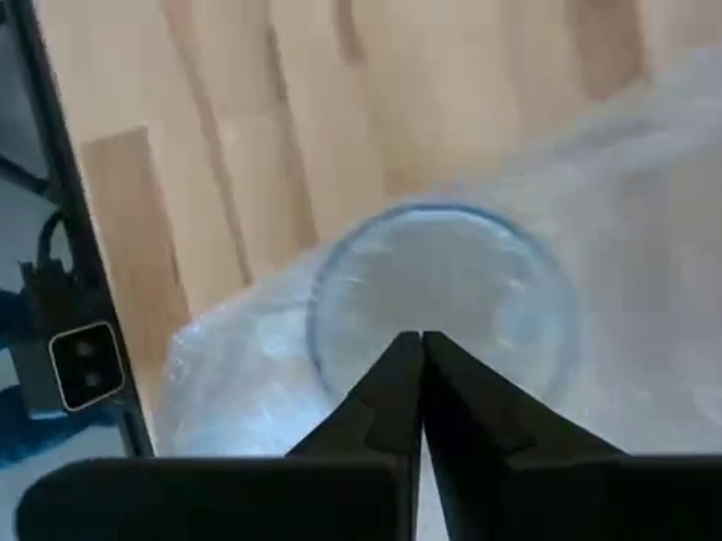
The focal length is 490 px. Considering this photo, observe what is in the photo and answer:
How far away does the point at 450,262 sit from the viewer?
24.4 centimetres

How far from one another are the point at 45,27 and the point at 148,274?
0.148 metres

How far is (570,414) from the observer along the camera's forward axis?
0.815 ft

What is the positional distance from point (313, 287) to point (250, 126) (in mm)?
92

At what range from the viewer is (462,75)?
236mm

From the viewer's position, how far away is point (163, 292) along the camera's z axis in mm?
286

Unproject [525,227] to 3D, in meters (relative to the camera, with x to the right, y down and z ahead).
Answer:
(0.082, -0.021, 0.240)

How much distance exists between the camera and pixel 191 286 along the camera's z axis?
282 millimetres

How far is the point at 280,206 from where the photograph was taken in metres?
0.264

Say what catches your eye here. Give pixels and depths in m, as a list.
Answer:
- mug (444,307): 0.246 m

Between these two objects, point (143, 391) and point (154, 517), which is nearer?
point (154, 517)

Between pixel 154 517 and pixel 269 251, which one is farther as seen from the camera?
pixel 269 251

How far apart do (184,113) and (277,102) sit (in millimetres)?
54

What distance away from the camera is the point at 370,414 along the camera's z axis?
67 millimetres

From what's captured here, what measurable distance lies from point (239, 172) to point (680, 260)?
0.227 meters

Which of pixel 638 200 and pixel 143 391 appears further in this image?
pixel 143 391

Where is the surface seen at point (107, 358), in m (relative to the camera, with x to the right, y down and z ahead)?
(-0.143, 0.050, 0.279)

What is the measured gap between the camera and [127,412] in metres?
0.303
